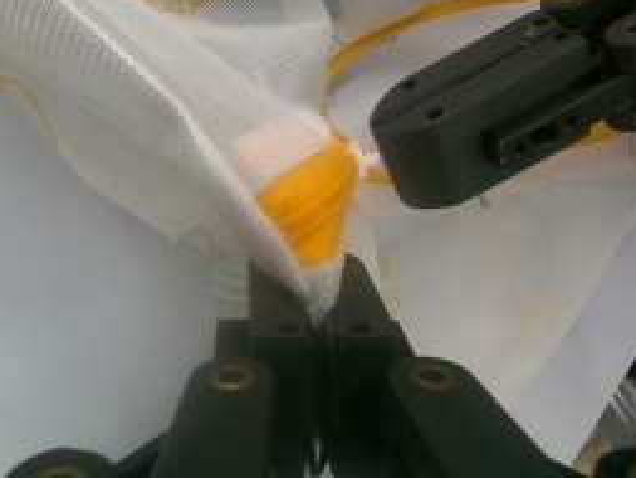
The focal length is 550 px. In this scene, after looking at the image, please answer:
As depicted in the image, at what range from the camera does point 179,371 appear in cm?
14.3

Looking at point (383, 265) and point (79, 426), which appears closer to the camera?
point (79, 426)

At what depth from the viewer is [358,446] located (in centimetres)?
7.9

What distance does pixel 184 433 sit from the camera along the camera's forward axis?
0.194 feet

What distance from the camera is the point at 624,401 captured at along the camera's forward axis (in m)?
1.40

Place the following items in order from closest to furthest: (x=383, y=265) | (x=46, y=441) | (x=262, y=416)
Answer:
(x=262, y=416), (x=46, y=441), (x=383, y=265)

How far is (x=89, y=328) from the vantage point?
134 millimetres

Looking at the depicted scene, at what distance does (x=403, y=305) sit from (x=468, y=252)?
0.03 meters

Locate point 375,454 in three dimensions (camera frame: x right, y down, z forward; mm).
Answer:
(8, 31, 79)

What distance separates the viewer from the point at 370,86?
19.9cm

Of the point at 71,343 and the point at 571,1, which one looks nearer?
the point at 571,1

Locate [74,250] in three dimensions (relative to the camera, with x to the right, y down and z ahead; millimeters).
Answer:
(-64, 3, 137)

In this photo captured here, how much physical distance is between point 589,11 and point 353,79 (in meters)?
0.10

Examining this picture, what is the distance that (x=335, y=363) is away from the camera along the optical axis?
7.9cm

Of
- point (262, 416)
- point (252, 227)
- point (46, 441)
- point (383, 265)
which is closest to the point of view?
point (262, 416)

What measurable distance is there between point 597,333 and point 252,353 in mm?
209

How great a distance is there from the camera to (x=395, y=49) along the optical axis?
202mm

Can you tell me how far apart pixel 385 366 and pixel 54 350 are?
0.295 feet

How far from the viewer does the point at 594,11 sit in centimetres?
11.6

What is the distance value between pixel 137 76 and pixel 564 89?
8.1 centimetres

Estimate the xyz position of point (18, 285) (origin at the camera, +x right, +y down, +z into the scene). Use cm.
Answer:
(-7.5, 1.2, 12.7)

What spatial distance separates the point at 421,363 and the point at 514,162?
2.25 inches
